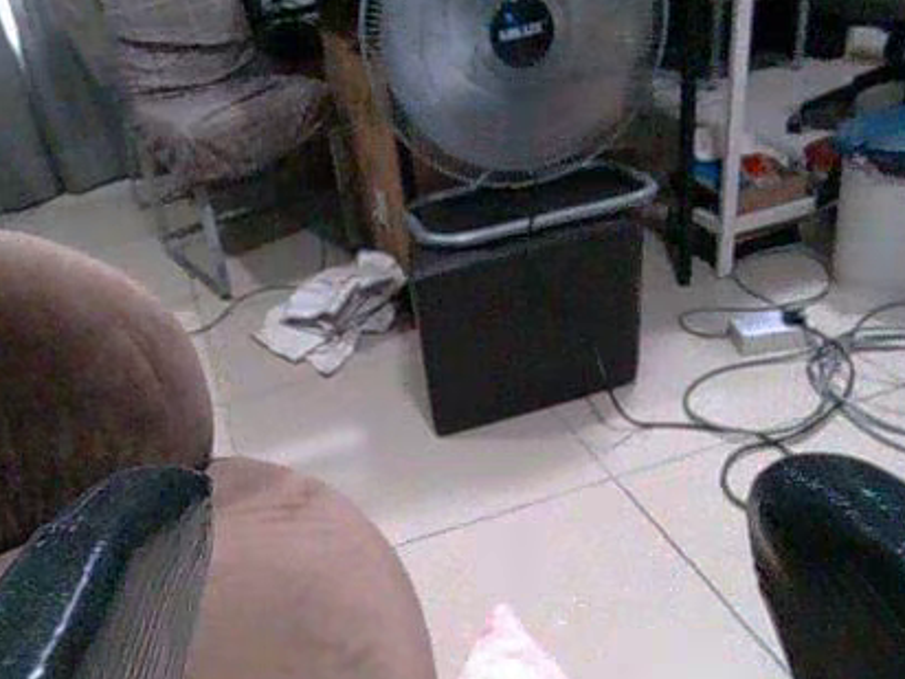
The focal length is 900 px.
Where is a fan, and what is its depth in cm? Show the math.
Position in the image: (517, 34)
Edge pixels: (367, 68), (653, 68)
Size in the image = 653 - 367 = 286 px
Real size ≈ 41.4 cm
Depth = focal length · real size / size in the image = 900 · 41.4 / 286 = 130.3 cm
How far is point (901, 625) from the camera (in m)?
0.073
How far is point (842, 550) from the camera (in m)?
0.081
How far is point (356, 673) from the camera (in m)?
0.654
